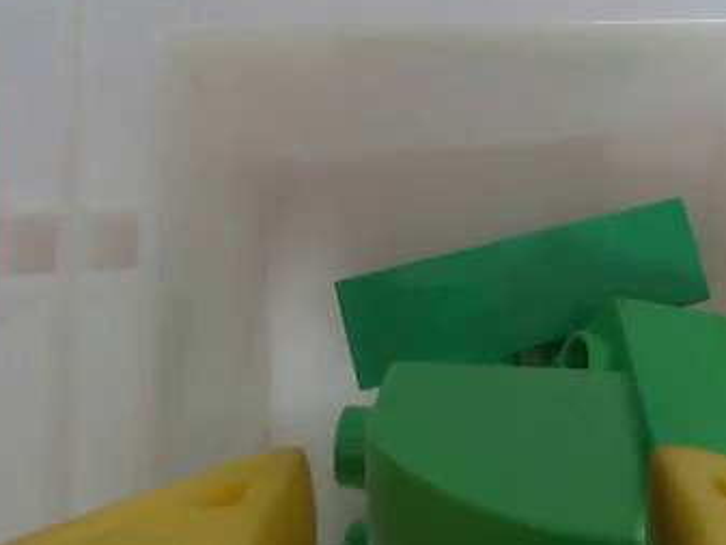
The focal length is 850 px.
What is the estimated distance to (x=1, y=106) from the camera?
0.363 feet

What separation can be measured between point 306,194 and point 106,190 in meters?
0.069

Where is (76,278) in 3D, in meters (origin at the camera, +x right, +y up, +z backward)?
(-0.034, 0.000, -0.107)

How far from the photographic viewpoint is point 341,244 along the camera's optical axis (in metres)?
0.174

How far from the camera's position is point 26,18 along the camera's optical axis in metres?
0.113

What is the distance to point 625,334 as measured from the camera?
12.6cm

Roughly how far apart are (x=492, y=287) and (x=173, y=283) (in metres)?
0.052

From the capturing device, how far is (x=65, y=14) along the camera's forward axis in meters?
0.112

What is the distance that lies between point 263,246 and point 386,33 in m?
0.067

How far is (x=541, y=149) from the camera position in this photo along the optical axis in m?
0.165

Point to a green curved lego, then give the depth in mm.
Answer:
[509, 526], 86 mm

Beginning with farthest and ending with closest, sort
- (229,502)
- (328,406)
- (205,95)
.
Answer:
(328,406) → (205,95) → (229,502)

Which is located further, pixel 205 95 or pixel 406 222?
pixel 406 222

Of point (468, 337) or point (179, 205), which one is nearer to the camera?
point (179, 205)

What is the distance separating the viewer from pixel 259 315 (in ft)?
0.541

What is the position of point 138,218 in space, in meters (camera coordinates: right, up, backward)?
(-0.027, 0.007, -0.108)

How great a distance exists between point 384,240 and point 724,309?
7.2 centimetres

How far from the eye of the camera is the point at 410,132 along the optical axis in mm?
152
